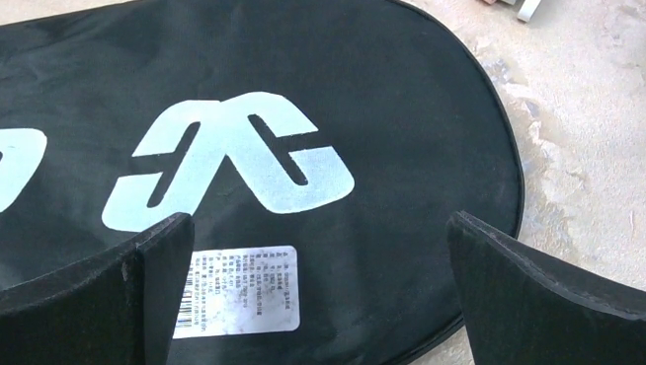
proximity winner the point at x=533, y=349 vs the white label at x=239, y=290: The point at x=533, y=349.
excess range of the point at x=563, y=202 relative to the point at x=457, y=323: 4.6 centimeters.
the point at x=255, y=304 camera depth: 17.5 centimeters.
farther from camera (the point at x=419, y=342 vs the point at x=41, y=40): The point at x=41, y=40.
